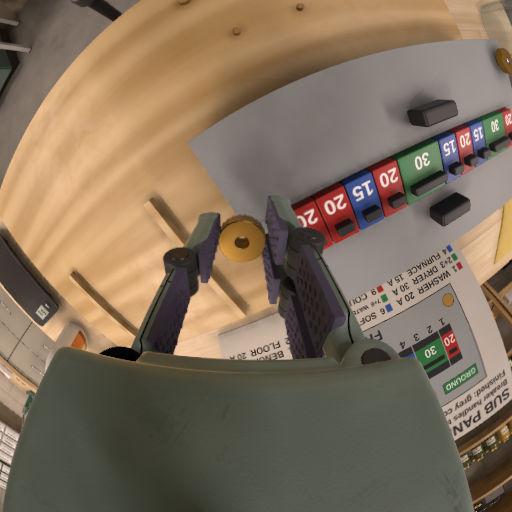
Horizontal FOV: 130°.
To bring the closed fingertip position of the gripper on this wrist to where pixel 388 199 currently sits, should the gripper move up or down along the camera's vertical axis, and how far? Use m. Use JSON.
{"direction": "up", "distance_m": 0.036}

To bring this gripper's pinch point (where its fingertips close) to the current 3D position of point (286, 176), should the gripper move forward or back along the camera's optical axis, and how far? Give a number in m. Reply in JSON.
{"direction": "forward", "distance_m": 0.028}

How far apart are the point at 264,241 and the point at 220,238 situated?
2.7 centimetres

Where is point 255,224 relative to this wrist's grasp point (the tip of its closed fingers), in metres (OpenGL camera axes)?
(0.008, 0.010, -0.004)

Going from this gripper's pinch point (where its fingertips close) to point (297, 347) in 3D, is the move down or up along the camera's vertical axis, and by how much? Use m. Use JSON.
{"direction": "down", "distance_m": 0.046}

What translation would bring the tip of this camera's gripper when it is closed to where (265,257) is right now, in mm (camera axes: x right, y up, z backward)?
(14, -10, -6)

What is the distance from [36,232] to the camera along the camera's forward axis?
0.235 meters

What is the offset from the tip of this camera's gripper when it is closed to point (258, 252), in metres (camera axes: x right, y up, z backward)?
(0.010, -0.007, -0.015)

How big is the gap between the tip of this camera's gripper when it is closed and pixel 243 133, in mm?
76

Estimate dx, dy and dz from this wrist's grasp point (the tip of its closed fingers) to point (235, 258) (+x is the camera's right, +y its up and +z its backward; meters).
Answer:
(-0.005, -0.011, -0.016)

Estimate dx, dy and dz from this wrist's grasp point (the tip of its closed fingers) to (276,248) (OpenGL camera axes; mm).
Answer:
(17, -6, 29)

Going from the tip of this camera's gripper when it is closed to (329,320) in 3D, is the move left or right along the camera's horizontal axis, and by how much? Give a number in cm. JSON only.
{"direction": "right", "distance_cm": 2.8}

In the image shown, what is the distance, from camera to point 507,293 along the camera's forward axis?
963mm

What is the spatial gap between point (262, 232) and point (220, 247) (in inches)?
1.11

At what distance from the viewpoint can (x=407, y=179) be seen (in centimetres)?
14.9

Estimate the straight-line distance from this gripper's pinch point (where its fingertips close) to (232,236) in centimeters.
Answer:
1.0

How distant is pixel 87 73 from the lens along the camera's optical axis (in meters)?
0.139

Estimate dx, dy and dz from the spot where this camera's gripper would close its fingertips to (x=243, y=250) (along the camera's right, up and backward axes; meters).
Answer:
(0.000, -0.006, -0.013)

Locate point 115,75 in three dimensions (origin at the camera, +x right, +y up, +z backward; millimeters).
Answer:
(-146, 187, -149)

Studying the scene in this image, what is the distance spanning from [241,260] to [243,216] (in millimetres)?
29
